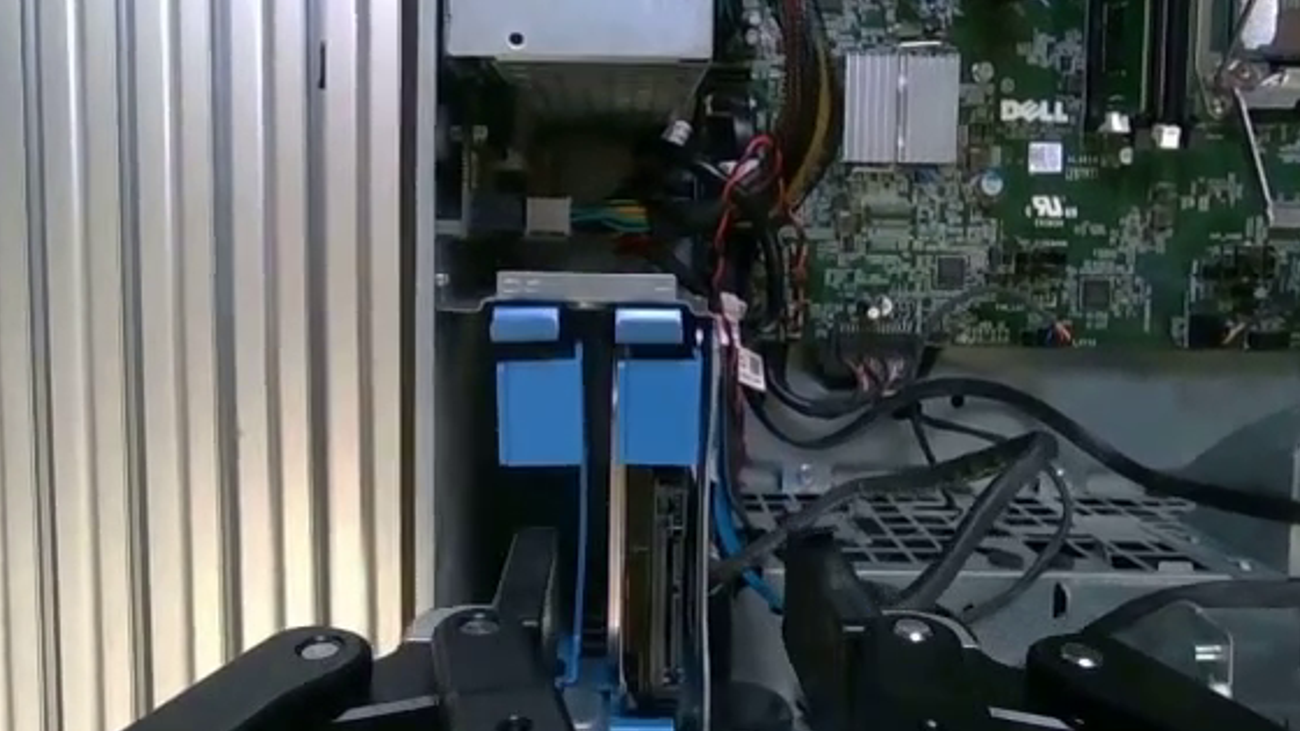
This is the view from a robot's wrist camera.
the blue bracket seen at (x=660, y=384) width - 20 millimeters.
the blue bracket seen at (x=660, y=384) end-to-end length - 39 millimeters.
